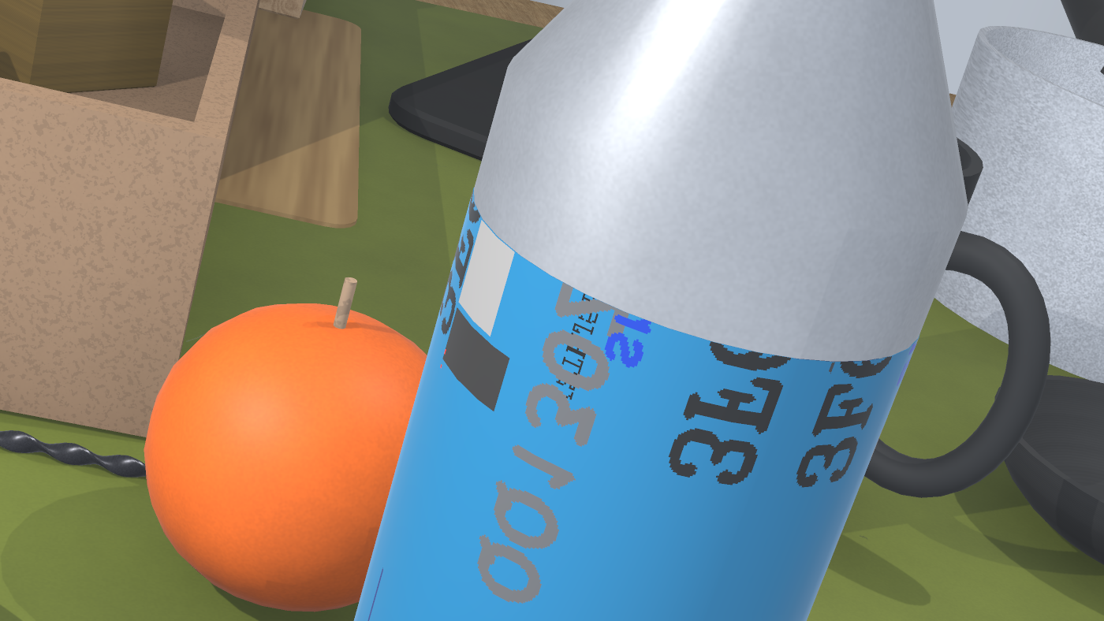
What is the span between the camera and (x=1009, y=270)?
400 mm

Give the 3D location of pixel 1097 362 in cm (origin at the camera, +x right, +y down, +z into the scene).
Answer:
(20.0, 1.9, 61.2)

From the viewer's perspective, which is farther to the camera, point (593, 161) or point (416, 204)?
point (416, 204)

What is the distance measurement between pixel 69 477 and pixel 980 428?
8.50 inches

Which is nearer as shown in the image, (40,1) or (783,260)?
(783,260)

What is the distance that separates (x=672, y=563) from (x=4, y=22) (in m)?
0.410

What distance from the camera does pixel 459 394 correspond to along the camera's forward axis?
9.49 inches

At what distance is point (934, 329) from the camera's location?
2.032ft

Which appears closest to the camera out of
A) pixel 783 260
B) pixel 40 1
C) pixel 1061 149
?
pixel 783 260

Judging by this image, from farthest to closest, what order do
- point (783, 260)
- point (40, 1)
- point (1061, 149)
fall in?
1. point (1061, 149)
2. point (40, 1)
3. point (783, 260)

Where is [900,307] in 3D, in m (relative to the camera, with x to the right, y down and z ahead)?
(0.048, 0.000, 0.229)

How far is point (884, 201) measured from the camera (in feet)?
0.717

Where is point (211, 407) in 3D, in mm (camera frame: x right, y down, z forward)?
(-64, 18, 316)

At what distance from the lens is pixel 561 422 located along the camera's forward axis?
0.750ft

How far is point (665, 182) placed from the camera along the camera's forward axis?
0.702 feet

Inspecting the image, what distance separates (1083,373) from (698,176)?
17.36 inches

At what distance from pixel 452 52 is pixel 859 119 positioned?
0.592 meters

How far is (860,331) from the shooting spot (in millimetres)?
225

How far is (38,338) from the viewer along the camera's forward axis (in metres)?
0.374

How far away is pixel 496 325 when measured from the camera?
234 mm

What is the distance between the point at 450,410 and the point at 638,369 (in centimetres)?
3.4

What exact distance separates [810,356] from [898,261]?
1.7 centimetres
